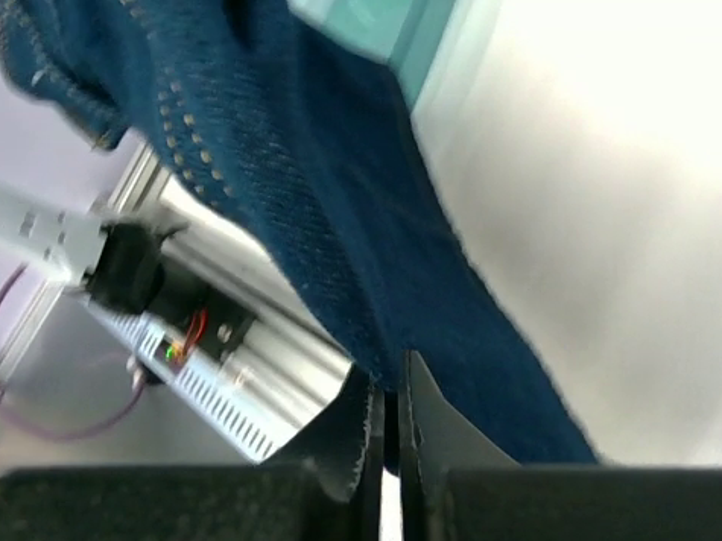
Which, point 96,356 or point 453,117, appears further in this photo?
point 96,356

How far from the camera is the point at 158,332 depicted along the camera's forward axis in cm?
71.3

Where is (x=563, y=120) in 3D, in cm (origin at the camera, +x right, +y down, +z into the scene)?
(18.2, -13.5, 52.6)

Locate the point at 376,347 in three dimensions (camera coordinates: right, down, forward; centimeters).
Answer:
(0.3, 1.6, 12.8)

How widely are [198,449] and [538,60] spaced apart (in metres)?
0.513

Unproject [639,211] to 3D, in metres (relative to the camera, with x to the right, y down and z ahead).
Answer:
(0.220, -0.046, 0.458)

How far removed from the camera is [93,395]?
0.735 m

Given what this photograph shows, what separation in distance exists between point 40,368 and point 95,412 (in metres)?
0.154

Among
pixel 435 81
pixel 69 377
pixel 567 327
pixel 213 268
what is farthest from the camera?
pixel 69 377

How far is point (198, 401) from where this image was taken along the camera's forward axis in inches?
25.02

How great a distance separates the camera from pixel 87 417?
28.60 inches

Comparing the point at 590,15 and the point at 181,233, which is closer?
the point at 590,15

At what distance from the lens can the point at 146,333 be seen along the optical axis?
723 millimetres

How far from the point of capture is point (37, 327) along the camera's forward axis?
85.7 cm

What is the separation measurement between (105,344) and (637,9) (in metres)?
0.699

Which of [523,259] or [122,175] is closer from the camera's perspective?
[523,259]

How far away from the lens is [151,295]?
2.042 feet

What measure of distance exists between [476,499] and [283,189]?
0.101 metres

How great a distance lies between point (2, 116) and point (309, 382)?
0.529m

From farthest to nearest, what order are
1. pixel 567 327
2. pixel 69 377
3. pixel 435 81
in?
1. pixel 69 377
2. pixel 435 81
3. pixel 567 327

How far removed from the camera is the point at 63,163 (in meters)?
0.836

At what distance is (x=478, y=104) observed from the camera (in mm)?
586

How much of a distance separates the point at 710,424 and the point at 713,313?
0.078 meters
